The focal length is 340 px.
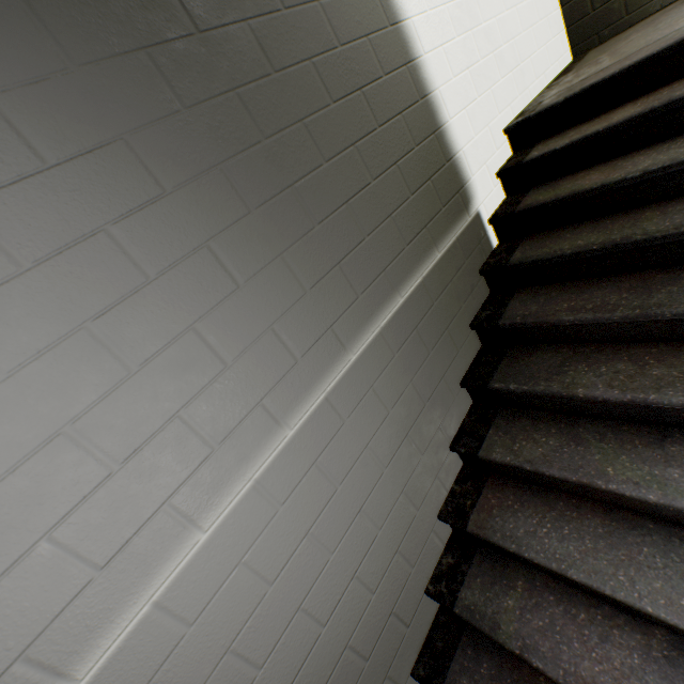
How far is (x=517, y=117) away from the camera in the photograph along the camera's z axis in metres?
2.34

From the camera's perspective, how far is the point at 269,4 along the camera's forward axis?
122 cm

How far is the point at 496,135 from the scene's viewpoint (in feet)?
7.32

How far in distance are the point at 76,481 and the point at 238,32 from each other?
4.74ft

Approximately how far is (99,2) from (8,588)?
1.46m

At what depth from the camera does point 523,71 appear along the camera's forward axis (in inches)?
98.7

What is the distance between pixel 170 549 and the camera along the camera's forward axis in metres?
0.98

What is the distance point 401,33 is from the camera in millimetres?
1660

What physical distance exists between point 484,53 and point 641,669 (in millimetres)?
3084

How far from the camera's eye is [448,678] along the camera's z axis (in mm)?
1512

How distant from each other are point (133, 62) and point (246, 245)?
0.56m

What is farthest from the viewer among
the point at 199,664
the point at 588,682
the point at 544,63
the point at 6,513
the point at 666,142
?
the point at 544,63

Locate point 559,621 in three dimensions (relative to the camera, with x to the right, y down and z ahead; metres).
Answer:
(0.85, 1.09, 1.33)

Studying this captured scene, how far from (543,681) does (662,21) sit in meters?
3.75

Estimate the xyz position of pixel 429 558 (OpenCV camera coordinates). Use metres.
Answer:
(0.43, 1.08, 1.70)

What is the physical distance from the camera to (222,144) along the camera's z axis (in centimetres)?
110

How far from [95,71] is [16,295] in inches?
24.3

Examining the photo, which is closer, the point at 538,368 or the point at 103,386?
the point at 103,386

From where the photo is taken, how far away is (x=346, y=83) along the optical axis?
1.43 meters

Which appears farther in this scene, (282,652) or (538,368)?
(538,368)

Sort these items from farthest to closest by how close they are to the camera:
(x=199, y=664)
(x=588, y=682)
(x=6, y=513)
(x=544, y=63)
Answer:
(x=544, y=63) → (x=588, y=682) → (x=199, y=664) → (x=6, y=513)

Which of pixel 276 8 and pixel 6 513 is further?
pixel 276 8

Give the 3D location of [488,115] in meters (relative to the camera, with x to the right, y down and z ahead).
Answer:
(0.93, -1.44, 2.18)
